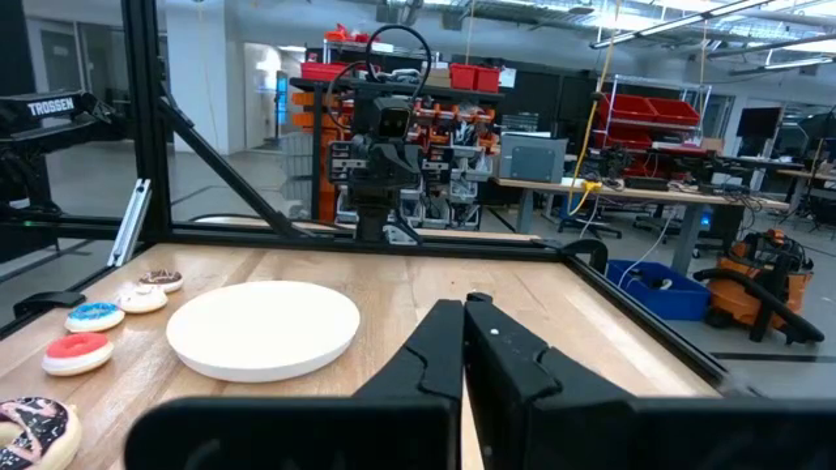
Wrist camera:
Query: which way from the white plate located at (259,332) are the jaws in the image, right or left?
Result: right
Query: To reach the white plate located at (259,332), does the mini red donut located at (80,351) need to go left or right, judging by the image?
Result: right
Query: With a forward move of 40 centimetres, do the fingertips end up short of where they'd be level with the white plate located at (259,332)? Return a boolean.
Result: False
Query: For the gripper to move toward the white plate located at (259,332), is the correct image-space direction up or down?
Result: down
